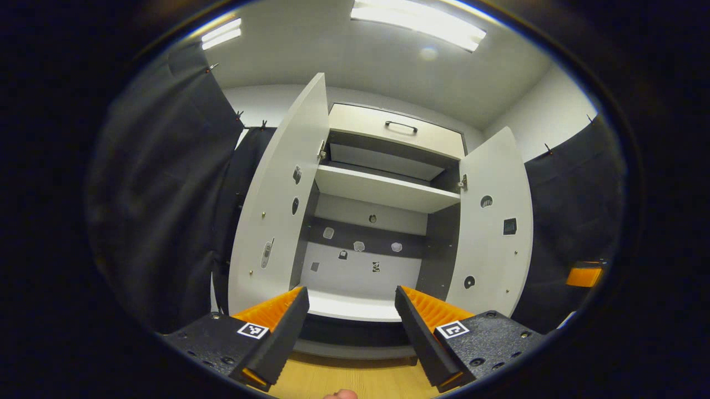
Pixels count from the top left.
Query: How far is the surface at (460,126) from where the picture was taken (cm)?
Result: It's roughly 53.0 cm from the lens.
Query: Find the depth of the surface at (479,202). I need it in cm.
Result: It's roughly 14.3 cm from the lens.
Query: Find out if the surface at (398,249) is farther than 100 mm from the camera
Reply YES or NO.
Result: YES
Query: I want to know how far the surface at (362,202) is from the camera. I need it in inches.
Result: 10.6 in from the camera.
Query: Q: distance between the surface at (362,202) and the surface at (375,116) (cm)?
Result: About 14.1 cm.
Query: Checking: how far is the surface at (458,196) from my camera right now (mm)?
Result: Its depth is about 180 mm.
